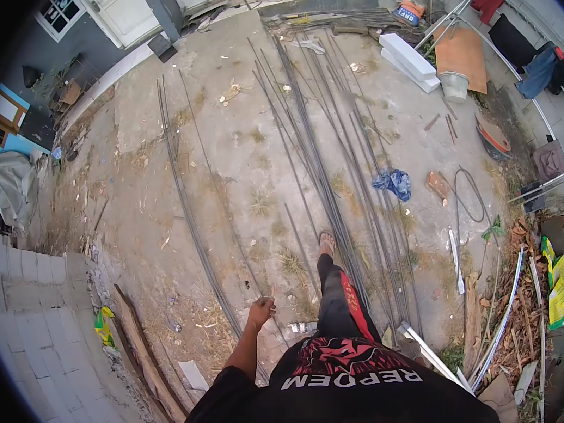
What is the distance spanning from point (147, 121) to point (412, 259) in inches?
97.98

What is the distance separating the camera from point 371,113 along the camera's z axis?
1352 mm

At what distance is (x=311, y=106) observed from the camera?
1.445 m

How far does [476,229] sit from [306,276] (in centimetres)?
131.4

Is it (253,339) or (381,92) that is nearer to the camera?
(253,339)

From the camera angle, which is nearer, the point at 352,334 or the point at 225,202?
the point at 352,334

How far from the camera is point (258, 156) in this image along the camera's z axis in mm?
1455

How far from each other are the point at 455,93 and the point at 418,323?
1757 millimetres

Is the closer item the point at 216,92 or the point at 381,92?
the point at 381,92

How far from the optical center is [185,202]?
150.3 cm

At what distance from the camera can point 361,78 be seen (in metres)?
1.386

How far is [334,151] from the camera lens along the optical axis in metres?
1.374

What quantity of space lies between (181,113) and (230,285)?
146.4cm

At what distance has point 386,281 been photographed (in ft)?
3.963

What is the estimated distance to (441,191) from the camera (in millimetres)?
1169

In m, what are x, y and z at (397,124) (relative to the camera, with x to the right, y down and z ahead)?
(0.826, -0.643, 1.325)

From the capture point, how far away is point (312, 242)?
1.321 meters

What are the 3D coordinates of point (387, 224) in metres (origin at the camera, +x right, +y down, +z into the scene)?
(0.670, 0.079, 1.262)

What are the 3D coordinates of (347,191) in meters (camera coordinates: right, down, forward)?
(0.413, -0.127, 1.336)

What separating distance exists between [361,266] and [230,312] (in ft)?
2.993

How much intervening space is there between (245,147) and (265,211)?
0.482 meters
